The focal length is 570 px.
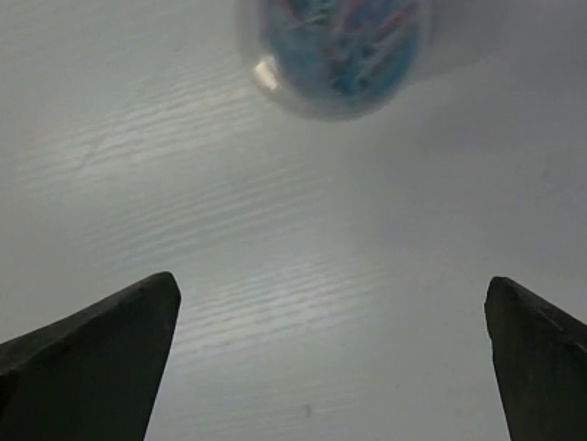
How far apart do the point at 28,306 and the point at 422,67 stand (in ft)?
0.74

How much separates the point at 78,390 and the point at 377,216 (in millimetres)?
163

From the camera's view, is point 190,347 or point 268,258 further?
point 190,347

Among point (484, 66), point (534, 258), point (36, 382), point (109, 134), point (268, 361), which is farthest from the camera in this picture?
point (268, 361)

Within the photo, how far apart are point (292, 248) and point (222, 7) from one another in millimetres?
105

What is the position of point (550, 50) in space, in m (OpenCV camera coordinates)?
(0.097, -0.065, 0.207)

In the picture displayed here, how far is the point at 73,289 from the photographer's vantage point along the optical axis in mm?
291

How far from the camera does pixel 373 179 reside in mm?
239

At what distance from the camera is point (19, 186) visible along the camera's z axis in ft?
0.91

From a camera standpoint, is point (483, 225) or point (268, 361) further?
point (268, 361)

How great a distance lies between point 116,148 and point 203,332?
0.10 meters

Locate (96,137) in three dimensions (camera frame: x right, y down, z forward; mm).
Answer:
(-87, -37, 261)

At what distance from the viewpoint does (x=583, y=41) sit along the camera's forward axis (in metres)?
0.20

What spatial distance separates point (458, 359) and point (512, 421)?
140 mm

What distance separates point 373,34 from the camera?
17.8 cm

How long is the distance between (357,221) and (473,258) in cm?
5.3

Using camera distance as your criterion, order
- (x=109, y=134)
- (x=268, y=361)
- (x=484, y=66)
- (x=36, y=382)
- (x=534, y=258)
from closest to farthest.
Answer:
(x=36, y=382) → (x=484, y=66) → (x=534, y=258) → (x=109, y=134) → (x=268, y=361)

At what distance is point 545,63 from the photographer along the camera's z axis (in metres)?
0.21

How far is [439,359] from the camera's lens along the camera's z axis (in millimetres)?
260

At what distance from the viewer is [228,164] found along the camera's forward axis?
0.25 meters

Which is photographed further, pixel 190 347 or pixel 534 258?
pixel 190 347

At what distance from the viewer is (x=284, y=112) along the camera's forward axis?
9.37 inches

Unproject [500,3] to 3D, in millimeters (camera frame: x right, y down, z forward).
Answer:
(77, -81, 206)
